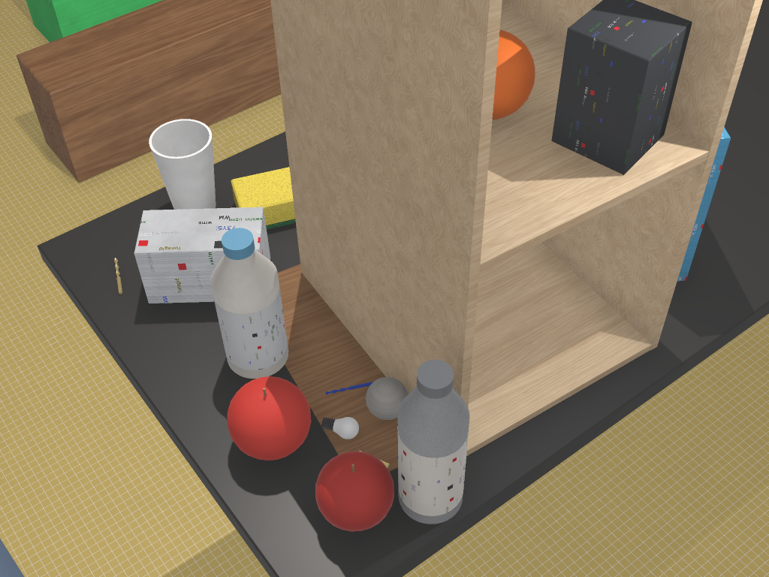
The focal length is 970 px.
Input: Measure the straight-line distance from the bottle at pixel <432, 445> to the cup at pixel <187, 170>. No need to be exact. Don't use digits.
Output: forty-nine centimetres
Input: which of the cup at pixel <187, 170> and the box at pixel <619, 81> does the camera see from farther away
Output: the cup
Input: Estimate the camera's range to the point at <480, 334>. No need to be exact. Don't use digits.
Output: one hundred four centimetres
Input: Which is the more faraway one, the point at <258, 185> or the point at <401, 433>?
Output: the point at <258, 185>
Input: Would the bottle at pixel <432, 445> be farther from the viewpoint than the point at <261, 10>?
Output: nope
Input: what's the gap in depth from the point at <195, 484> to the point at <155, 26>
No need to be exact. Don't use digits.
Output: fifty-seven centimetres
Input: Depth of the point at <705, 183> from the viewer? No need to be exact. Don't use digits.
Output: eighty-seven centimetres
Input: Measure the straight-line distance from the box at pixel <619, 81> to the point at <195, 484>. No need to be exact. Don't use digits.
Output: one hundred thirty-two centimetres
